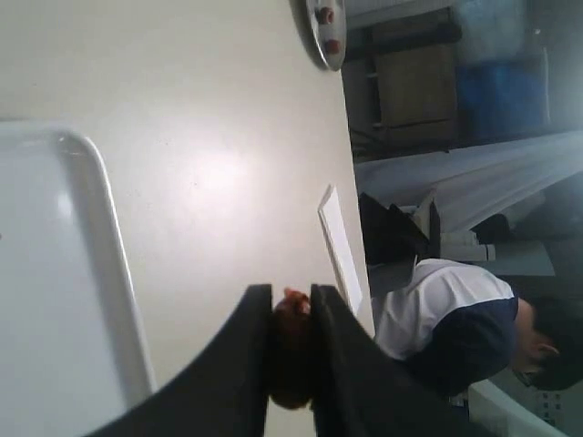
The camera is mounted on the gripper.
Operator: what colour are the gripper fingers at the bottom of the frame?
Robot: The gripper fingers are black.
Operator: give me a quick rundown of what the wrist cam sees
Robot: The camera looks down at a pale tabletop with a large white tray-like item on the left and part of a metallic dish at the top edge. Dark gripper fingers at the bottom are around a reddish-brown object. Past the table edge on the right, a dark-haired person is seen from above, with some clutter nearby.
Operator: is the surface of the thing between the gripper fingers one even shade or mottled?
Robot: It looks mottled, with lighter and darker reddish-brown patches.
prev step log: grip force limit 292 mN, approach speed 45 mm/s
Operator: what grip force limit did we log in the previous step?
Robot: 292 mN
Operator: Is the small round grey dish near [323, 27] farther from the camera than the spot at pixel [240, 213], or is it the other way around?
Robot: small round grey dish near [323, 27]
